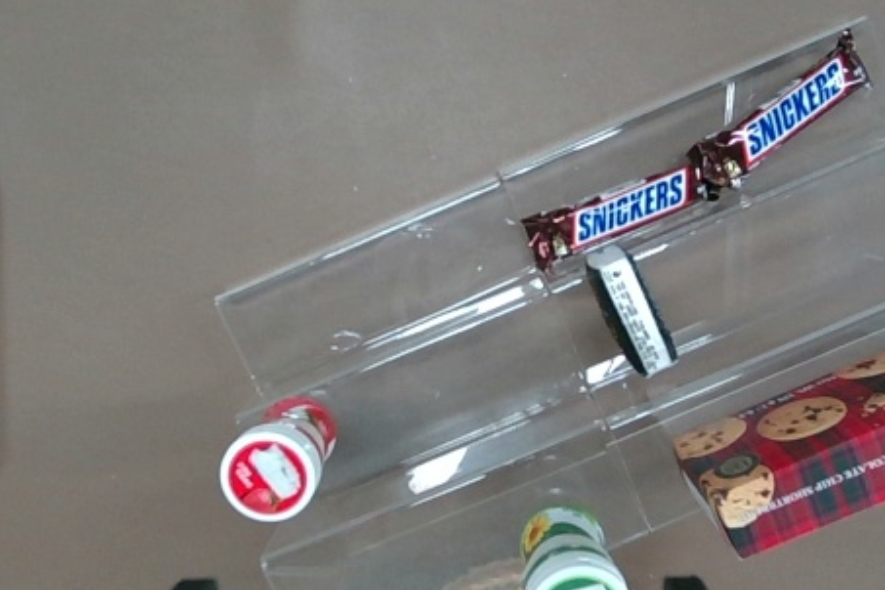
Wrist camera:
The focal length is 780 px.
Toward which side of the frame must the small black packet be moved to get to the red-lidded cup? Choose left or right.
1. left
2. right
1

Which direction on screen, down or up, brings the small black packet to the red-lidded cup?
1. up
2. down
2

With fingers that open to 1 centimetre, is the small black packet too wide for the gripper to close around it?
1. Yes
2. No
1

